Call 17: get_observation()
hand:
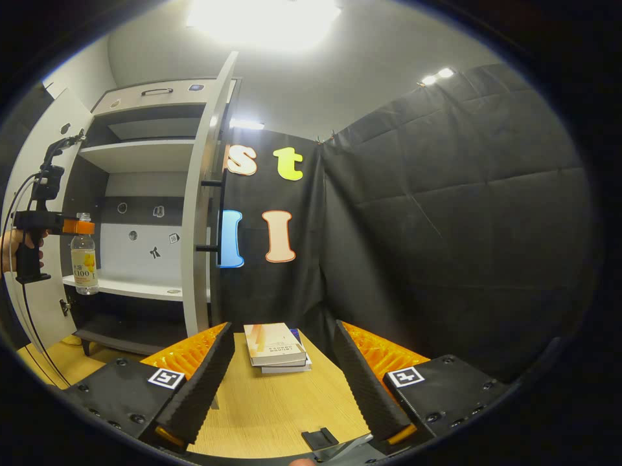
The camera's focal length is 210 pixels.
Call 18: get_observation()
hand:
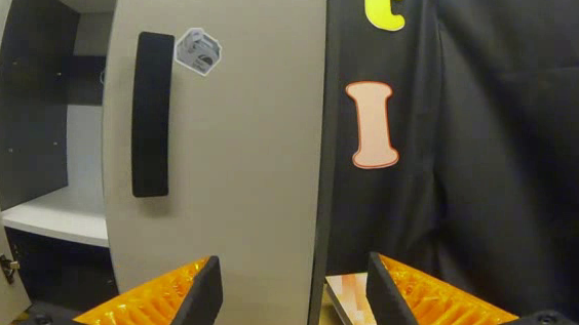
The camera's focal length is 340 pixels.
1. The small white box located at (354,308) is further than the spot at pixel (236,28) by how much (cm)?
~29.8 cm
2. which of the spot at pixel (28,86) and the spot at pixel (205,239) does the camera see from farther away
the spot at pixel (28,86)
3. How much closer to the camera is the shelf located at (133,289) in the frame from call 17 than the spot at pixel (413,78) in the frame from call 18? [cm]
67.0 cm
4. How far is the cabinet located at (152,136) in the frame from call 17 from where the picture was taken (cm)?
~53.4 cm
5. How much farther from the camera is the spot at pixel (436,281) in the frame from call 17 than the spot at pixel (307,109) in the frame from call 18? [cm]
27.3 cm
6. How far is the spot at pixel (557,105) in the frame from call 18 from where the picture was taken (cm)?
~62.9 cm
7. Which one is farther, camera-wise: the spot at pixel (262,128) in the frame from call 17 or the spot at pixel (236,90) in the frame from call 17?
the spot at pixel (262,128) in the frame from call 17
